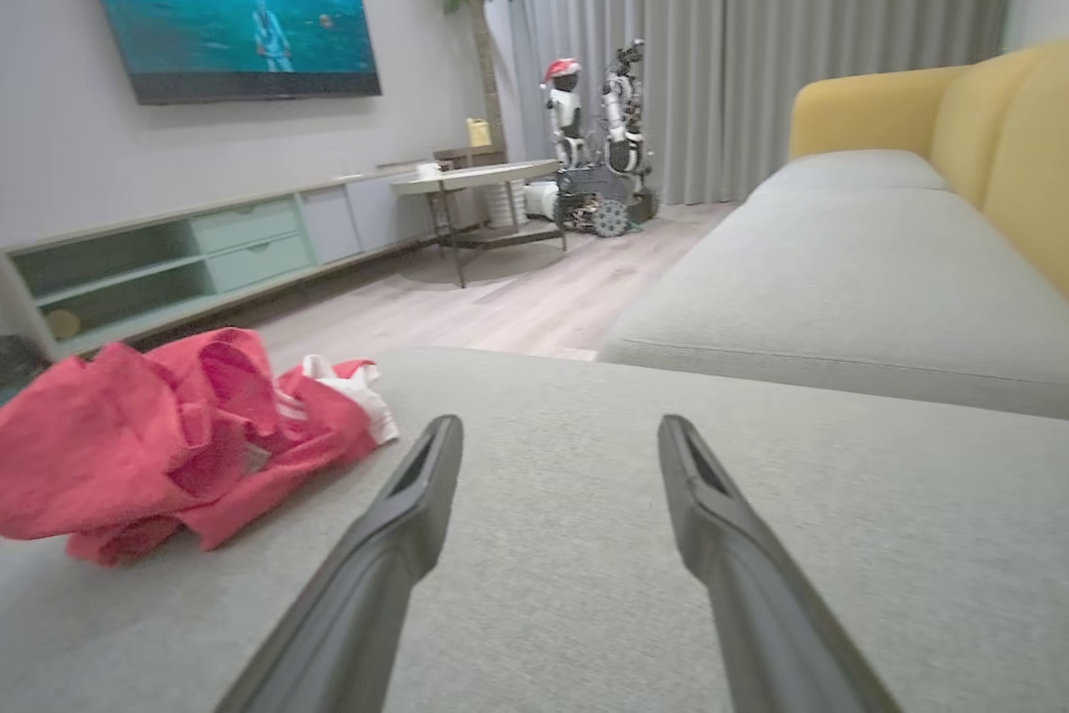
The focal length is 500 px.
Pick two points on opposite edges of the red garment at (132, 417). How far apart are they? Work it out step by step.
Actual size: about 13.5 cm
Endpoints: (121, 345), (153, 548)
Size in the image = sqrt((153 - 121)^2 + (548 - 345)^2) = 206 px
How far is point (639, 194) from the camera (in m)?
3.036
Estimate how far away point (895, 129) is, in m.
2.185
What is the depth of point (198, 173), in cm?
203.5
